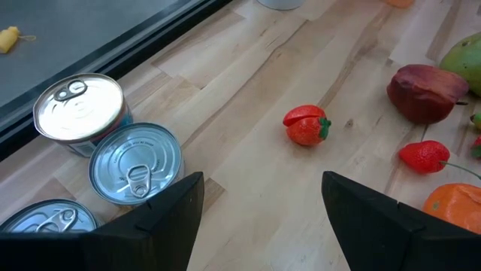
how much further forward from the gripper tips to the green fruit at x=461, y=60 24.2 centimeters.
In gripper-forward terms, how far away is the small red tomato-like fruit at x=304, y=111 from the tips? 16.3 centimeters.
The small red tomato-like fruit at x=304, y=111, left of the hand or right of it? Right.
Please tell me if, in the camera image, the end effector must shift up or down to be aimed at the green fruit at x=461, y=60. Up.
Looking at the image, does the green fruit at x=461, y=60 sit to the right of the end effector? Answer yes or no. Yes.
